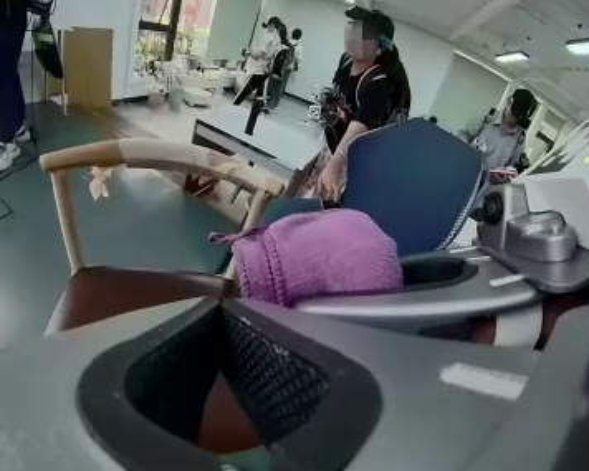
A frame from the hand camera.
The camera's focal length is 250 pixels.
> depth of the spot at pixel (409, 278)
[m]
Looks like 0.160m.
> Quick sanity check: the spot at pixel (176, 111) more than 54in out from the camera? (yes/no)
yes
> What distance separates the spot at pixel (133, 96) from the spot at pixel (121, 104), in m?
I get 0.243m.
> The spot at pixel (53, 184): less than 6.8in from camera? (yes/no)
no
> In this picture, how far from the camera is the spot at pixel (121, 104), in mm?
Somewhere near 2257mm.
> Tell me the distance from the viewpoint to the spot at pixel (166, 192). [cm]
It's roughly 122.7cm from the lens.
